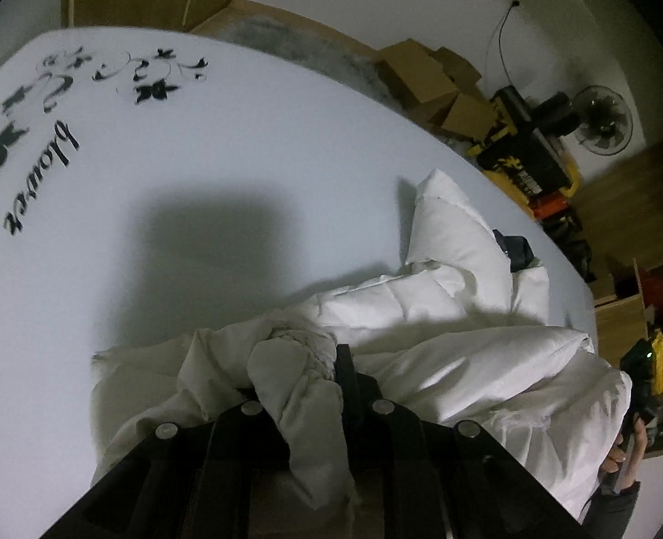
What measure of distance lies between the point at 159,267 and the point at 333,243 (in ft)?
0.39

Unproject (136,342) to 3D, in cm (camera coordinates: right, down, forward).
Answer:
(-10.8, 4.0, 12.5)

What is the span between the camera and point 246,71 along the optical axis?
229 mm

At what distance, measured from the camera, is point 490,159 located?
116.3cm

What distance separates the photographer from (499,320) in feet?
0.66

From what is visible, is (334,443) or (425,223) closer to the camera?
(334,443)

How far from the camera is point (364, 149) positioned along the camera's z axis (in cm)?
25.3

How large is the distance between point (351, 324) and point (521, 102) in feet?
5.21

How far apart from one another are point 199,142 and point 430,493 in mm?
236

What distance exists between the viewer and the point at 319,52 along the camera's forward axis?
0.93 metres

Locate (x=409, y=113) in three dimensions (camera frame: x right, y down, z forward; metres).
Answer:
(0.307, -0.599, 0.931)

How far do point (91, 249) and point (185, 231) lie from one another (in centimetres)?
6.6

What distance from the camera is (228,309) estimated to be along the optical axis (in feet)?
0.51

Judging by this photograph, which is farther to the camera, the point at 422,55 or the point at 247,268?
the point at 422,55

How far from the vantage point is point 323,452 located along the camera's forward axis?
0.06 metres

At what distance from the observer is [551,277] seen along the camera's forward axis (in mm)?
391

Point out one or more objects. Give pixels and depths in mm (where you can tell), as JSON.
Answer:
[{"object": "white table", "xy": [239, 148], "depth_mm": 195}, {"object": "fan", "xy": [604, 121]}, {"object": "white padded jacket", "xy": [449, 303], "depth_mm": 181}]

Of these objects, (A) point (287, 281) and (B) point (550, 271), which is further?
(B) point (550, 271)
